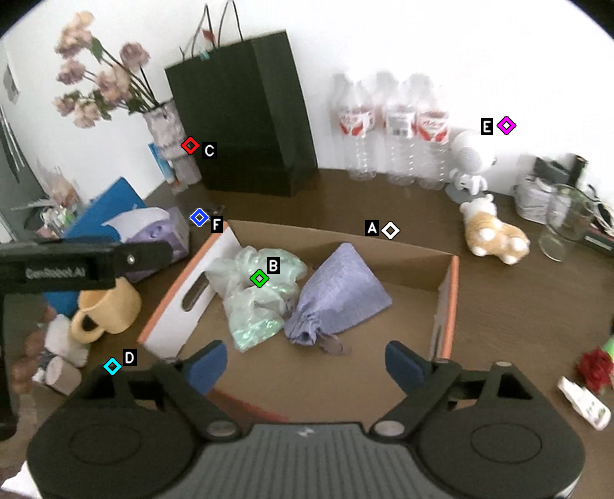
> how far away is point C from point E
67.1 cm
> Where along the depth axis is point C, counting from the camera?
57.9 cm
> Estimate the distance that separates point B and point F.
30.1 cm
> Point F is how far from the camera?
58.5 cm
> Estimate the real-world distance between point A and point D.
44.5 cm
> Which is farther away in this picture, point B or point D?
point B
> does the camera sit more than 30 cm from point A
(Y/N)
Y
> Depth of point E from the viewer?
37.3 cm
